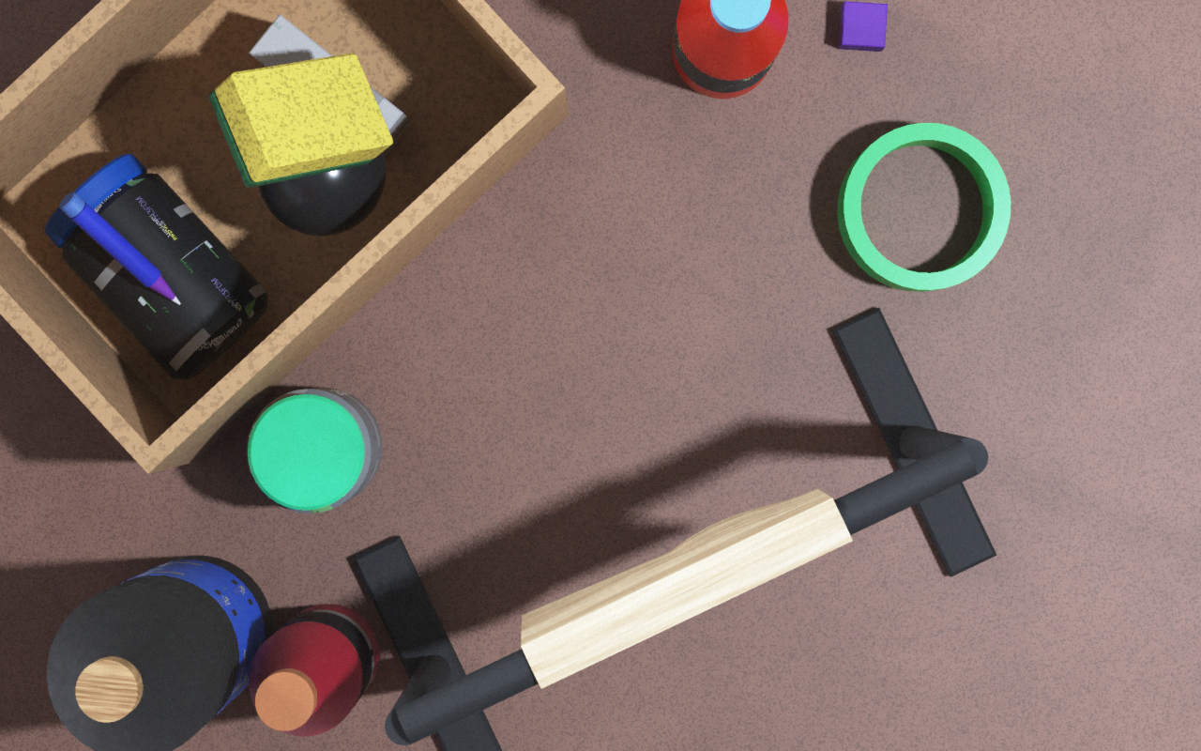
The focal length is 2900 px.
<question>Distance of the jar at <313, 449> from camera < 3.3 m? Return a boolean.</question>
<answer>true</answer>
<question>Distance of the surface at <506, 526> from camera < 1.2 m? Return a boolean.</question>
<answer>false</answer>
<question>Distance of the block at <862, 26> from camera < 1.2 m? Return a boolean.</question>
<answer>false</answer>
<question>Distance of the bottle at <157, 654> from camera < 2.2 m? Return a boolean.</question>
<answer>true</answer>
<question>Distance of the surface at <709, 198> from camera < 4 m? Return a boolean.</question>
<answer>true</answer>
<question>Distance of the surface at <143, 126> from camera < 4 m? Return a boolean.</question>
<answer>true</answer>
<question>what's the real distance the block at <862, 26> to the jar at <313, 449>
Report lengths in meters.</question>
<answer>around 0.4 m</answer>
<question>From where this photo was taken, how far away is the surface at <261, 521> in meters?</question>
<answer>around 1.7 m</answer>
